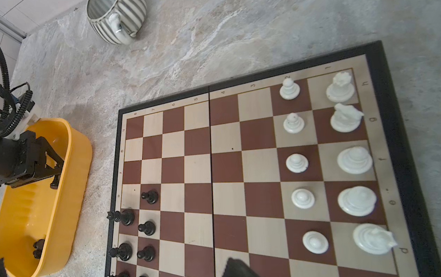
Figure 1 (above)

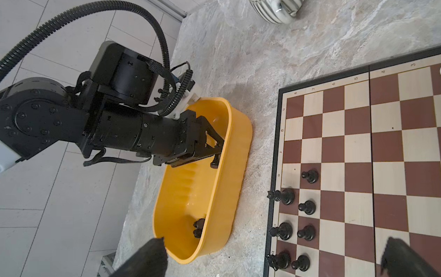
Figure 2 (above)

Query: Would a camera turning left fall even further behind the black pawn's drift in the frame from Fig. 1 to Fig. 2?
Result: yes
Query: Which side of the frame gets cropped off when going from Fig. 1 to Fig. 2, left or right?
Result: right
